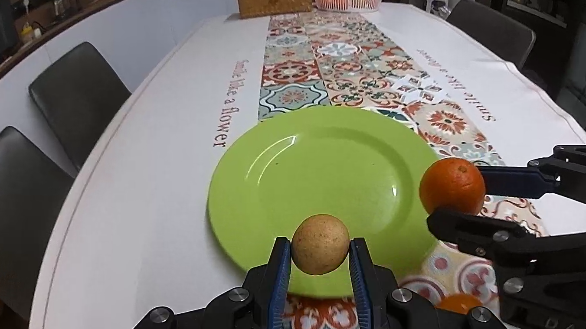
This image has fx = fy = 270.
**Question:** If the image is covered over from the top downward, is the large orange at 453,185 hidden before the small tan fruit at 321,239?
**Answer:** Yes.

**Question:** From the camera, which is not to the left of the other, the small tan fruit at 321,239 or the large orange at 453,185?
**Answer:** The large orange.

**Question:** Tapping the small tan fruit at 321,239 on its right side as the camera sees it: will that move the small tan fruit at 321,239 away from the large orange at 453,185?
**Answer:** Yes.

